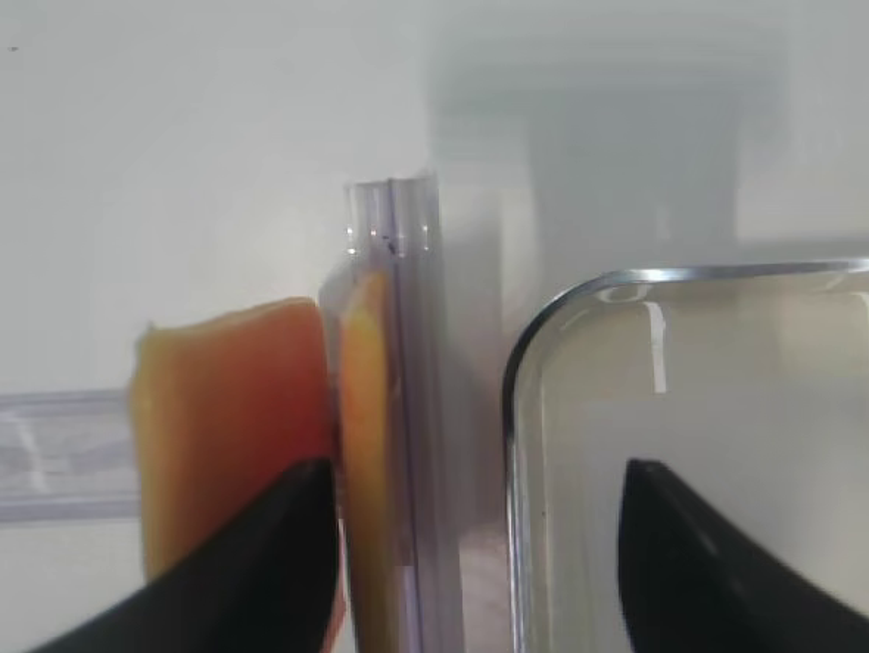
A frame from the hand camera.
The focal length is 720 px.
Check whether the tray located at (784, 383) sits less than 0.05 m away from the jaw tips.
No.
